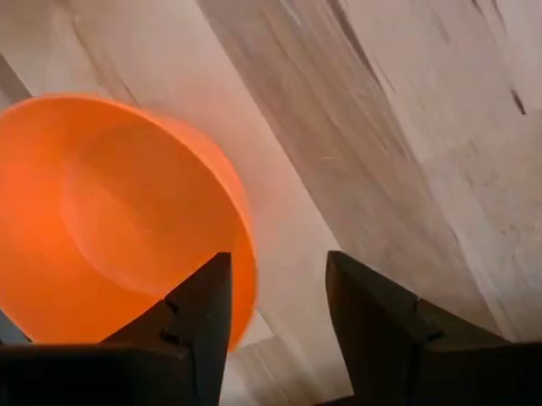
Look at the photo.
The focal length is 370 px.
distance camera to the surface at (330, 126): 14.7 cm
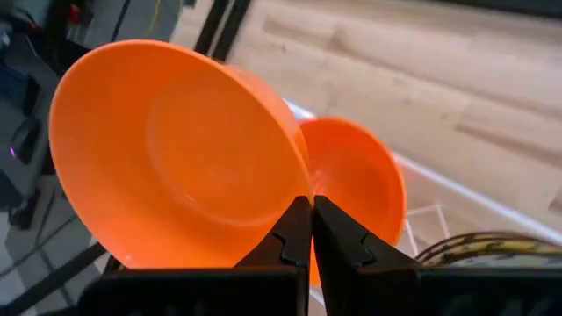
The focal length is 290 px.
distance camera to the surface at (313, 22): 44.8 cm
